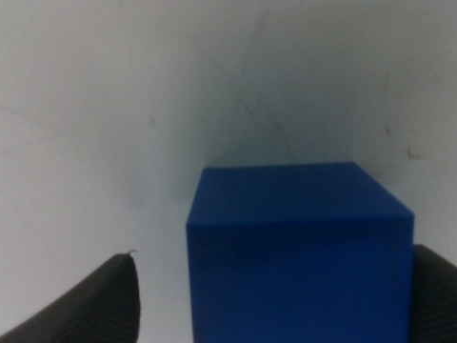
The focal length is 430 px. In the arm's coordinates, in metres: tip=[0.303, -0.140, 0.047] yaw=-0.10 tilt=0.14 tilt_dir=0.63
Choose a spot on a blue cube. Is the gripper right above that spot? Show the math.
Blue cube: pixel (297, 252)
Spot straight below the gripper: (268, 284)
Gap right in the image ≈ 0.005 m
Gap up in the image ≈ 0.018 m
Image right, in the arm's axes = (cos(yaw), sin(yaw)) = (cos(-0.10), sin(-0.10)) = (0.995, -0.100)
Image up, in the arm's axes = (-sin(yaw), cos(yaw)) = (0.100, 0.995)
Move = gap right * image right + gap up * image up = 0.005 * (0.995, -0.100) + 0.018 * (0.100, 0.995) = (0.007, 0.017) m
Goal = tip + move = (0.303, -0.140) + (0.007, 0.017) = (0.310, -0.123) m
Length of the move = sqrt(0.007^2 + 0.017^2) = 0.018 m
Lined up (within 0.02 m)? 0.018 < 0.02, so yes
